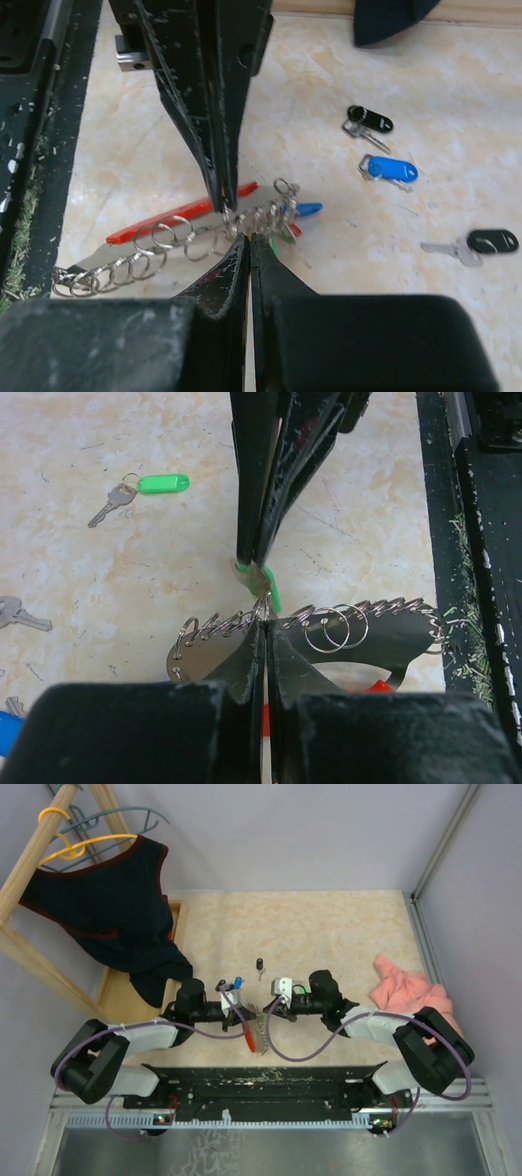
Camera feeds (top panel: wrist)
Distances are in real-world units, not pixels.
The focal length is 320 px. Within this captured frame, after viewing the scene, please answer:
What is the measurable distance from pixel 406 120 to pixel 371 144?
5.4cm

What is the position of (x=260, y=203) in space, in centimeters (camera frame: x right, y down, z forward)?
(-0.1, 0.4, 26.9)

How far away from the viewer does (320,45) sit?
358 mm

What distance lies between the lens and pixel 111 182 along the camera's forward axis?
262mm

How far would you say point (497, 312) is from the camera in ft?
0.825

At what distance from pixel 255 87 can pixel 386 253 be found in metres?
0.199

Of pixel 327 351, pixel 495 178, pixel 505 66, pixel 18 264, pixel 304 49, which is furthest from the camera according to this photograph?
pixel 505 66

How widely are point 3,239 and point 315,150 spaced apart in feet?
0.858

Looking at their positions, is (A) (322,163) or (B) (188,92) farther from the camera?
(A) (322,163)

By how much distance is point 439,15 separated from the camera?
0.390m

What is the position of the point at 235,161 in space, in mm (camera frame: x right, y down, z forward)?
(-13, -18, 158)

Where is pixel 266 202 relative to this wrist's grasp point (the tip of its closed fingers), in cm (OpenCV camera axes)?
(0.8, -1.7, 12.2)

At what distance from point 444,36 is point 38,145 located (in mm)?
468

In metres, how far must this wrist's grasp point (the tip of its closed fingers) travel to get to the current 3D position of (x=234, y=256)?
0.038

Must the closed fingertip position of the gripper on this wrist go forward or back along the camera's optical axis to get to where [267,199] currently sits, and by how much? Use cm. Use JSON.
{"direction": "forward", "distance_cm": 12.3}

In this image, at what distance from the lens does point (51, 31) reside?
32.1 centimetres

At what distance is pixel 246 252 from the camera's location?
0.389 feet

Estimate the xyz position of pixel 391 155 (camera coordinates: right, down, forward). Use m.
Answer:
(0.124, -0.041, 0.305)

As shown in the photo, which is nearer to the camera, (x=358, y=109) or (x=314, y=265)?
(x=314, y=265)

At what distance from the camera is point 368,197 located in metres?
0.283

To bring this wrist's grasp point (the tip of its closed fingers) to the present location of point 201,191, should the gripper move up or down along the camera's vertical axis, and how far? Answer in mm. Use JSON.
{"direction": "up", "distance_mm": 26}

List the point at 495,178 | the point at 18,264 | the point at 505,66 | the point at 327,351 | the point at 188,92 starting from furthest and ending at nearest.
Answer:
the point at 505,66 > the point at 495,178 > the point at 18,264 > the point at 188,92 > the point at 327,351

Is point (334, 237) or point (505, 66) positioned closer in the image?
point (334, 237)

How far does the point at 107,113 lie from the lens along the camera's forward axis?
0.290 meters

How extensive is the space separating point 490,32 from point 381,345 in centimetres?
51.8

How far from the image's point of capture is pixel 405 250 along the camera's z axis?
0.871ft

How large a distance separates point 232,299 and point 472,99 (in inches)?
15.34
